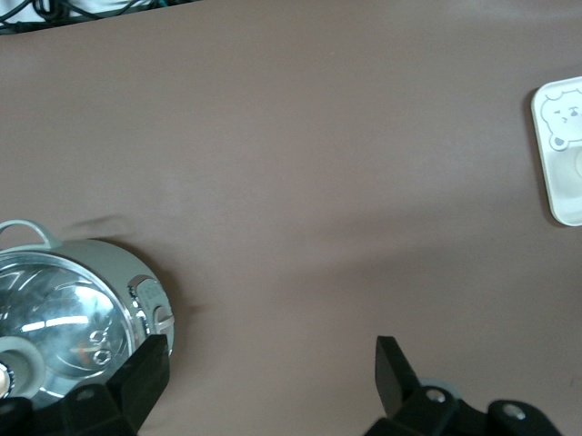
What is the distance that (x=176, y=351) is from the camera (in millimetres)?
524

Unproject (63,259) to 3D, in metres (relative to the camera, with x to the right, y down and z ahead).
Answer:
(-0.252, 0.041, 0.381)

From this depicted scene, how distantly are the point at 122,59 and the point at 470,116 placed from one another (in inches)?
20.85

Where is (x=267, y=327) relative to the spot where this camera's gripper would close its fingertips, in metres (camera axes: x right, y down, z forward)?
(-0.029, 0.096, 0.364)

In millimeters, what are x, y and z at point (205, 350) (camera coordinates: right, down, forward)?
(-131, 192, 525)

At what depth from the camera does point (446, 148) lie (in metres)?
0.53

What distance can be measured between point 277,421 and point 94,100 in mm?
553

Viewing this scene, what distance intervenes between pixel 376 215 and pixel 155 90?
1.236 ft

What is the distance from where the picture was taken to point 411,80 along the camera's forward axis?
1.741 feet

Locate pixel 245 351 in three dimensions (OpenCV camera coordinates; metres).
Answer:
(-0.073, 0.194, 0.527)

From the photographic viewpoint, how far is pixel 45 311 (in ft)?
1.44

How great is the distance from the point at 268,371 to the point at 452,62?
0.55m

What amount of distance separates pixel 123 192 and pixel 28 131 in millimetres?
164

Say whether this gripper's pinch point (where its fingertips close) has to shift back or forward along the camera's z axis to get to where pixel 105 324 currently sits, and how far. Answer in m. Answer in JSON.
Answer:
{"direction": "forward", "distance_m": 0.254}

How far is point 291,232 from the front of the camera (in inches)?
20.76

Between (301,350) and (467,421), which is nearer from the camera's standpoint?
(467,421)

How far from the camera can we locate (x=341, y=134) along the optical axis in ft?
1.73

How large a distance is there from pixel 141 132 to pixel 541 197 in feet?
2.02

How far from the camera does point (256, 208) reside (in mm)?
525

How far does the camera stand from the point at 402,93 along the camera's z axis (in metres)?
0.53

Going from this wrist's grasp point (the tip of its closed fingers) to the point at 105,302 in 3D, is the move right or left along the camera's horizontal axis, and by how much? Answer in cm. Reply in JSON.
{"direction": "left", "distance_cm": 21.5}

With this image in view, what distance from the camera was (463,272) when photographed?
53.6 cm

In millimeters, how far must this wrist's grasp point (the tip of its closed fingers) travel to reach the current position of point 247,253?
366

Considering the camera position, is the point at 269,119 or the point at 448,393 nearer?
the point at 448,393
